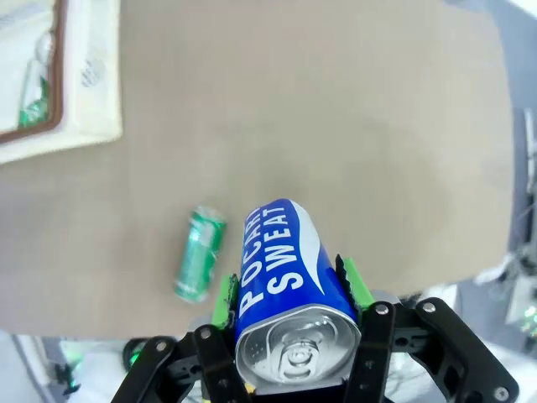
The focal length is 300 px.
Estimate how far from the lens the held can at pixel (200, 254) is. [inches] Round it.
17in

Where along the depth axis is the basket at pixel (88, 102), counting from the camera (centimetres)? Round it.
29cm

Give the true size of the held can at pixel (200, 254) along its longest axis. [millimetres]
142mm

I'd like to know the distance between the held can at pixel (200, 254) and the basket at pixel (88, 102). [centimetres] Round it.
25cm

